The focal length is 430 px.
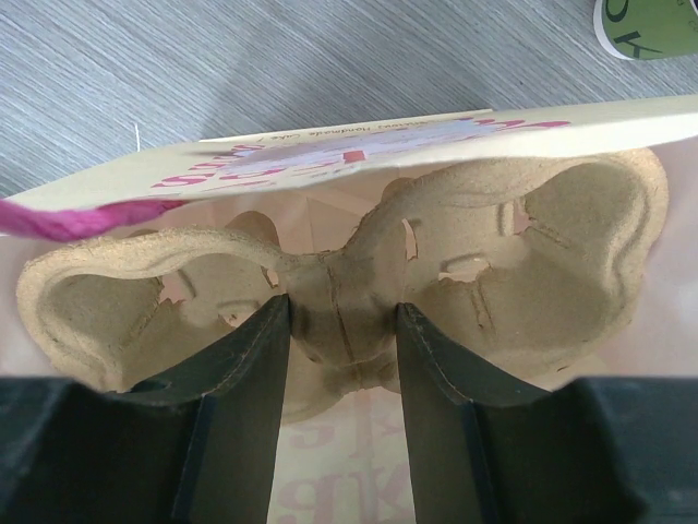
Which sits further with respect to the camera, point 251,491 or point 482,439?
point 251,491

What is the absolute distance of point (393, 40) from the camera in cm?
28.8

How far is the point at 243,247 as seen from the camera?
0.428 ft

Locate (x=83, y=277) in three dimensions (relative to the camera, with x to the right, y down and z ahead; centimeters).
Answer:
(-9.2, 0.6, 14.6)

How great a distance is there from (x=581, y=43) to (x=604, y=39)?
1.4 centimetres

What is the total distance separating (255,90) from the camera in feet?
0.97

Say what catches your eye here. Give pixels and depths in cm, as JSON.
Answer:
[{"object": "brown pulp cup carrier", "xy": [524, 241], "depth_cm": 15.9}]

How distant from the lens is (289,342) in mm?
138

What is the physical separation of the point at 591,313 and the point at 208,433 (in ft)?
0.44

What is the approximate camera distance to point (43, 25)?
283mm

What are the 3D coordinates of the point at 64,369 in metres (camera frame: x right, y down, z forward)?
(-0.100, 0.038, 0.147)

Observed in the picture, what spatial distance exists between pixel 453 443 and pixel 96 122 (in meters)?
0.33

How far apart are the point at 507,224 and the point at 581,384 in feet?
0.41

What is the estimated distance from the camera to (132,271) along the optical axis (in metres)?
0.13

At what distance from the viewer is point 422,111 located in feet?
0.98

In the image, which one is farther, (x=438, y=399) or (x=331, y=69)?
(x=331, y=69)

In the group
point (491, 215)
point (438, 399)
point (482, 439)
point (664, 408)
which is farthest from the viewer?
point (491, 215)

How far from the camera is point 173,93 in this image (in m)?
0.29
